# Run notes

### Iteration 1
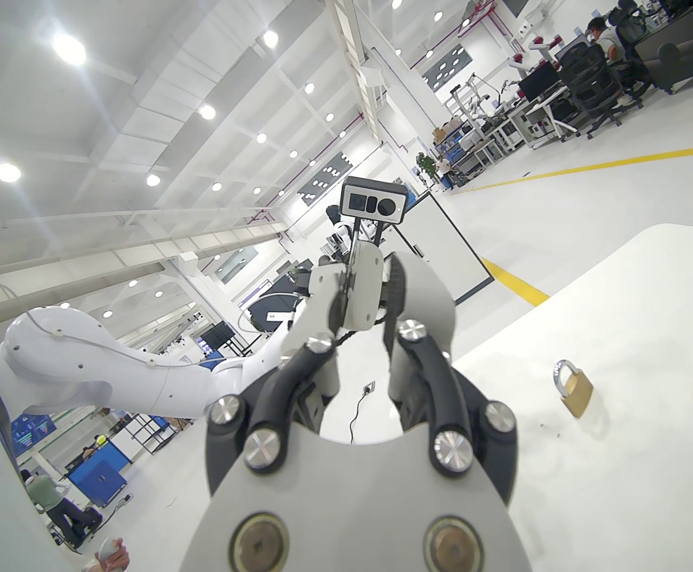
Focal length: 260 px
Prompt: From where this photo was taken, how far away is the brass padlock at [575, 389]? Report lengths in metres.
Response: 0.28 meters.

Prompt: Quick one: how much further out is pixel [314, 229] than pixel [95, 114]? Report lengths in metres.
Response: 3.40 meters.

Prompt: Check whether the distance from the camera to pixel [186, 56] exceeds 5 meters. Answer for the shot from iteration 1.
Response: No.


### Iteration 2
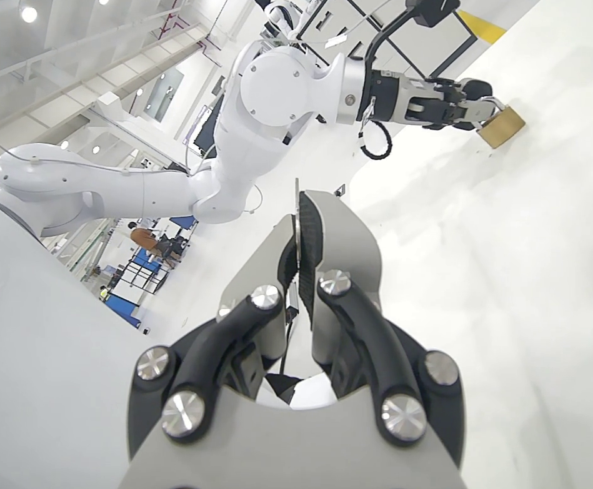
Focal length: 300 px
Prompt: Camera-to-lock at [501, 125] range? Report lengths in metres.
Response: 0.34 meters.


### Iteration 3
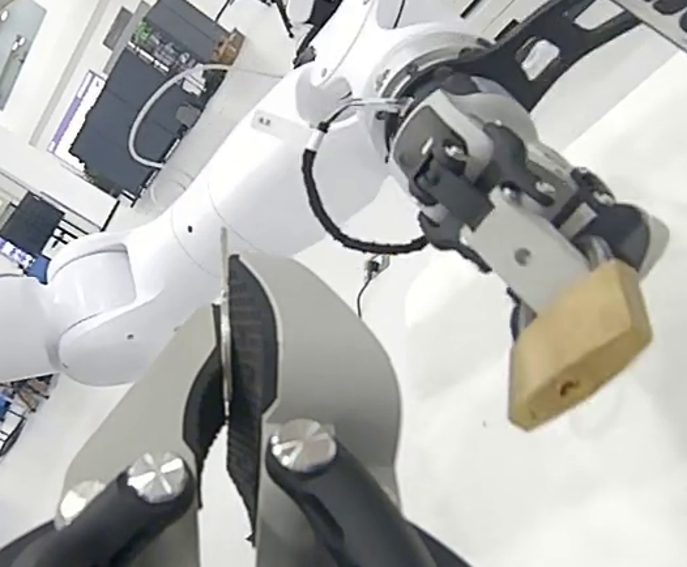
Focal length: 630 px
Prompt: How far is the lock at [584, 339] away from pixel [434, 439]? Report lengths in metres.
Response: 0.31 meters.


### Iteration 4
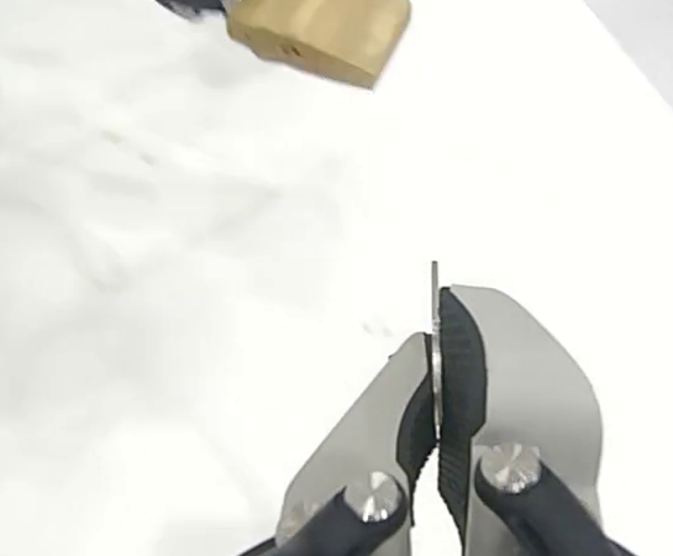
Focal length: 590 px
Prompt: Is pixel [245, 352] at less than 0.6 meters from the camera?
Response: Yes.

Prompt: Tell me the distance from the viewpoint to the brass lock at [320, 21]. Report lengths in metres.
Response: 0.17 meters.


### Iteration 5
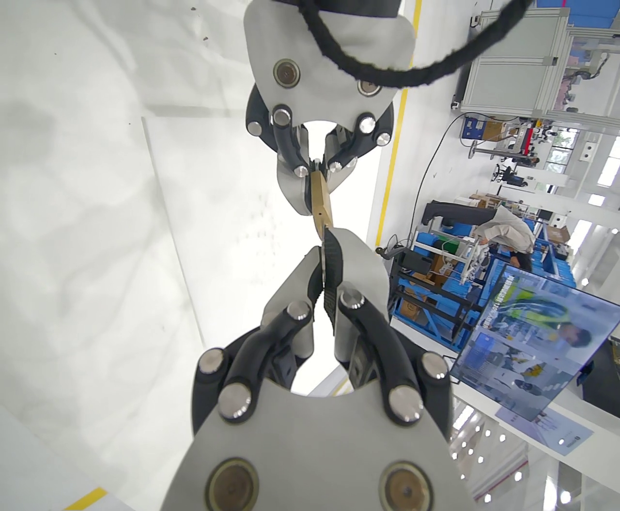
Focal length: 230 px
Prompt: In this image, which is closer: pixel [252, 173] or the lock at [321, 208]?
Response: The lock at [321, 208].

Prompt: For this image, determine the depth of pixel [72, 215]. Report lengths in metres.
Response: 0.18 meters.

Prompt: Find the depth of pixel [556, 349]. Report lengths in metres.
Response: 1.64 meters.

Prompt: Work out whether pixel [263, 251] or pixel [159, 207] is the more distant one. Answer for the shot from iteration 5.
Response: Pixel [263, 251].

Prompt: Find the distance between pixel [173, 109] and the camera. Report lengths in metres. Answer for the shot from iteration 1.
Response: 3.31 meters.

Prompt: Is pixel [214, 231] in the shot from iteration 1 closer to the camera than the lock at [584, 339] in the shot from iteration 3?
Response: No.

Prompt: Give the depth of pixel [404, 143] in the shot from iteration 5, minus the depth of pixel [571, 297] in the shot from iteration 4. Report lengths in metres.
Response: 1.73 meters.

